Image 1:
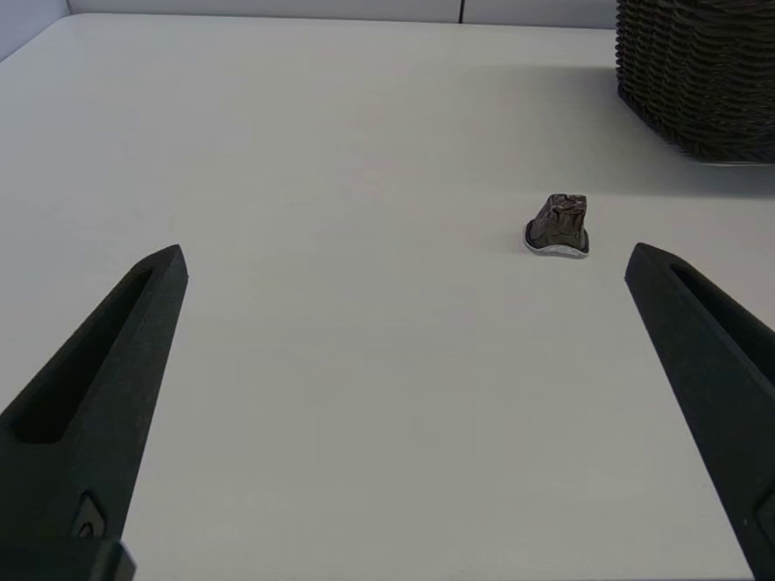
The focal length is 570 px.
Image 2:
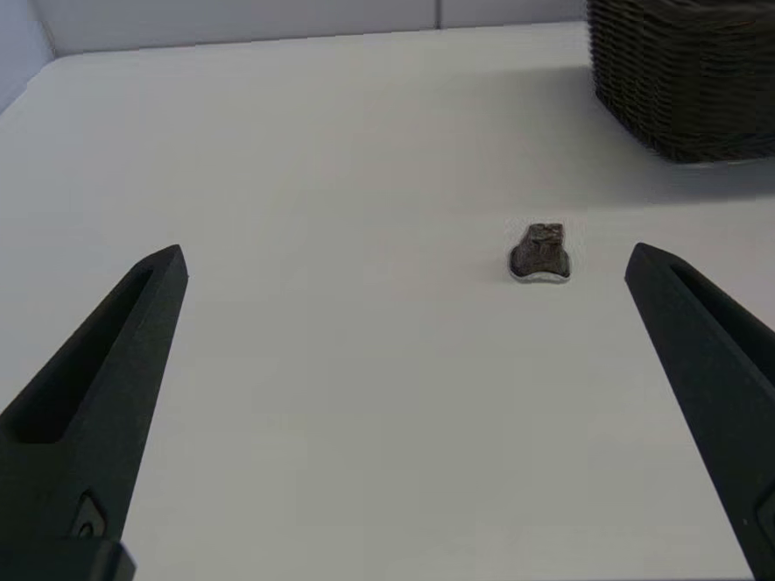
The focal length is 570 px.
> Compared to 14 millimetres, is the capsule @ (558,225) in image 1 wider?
yes
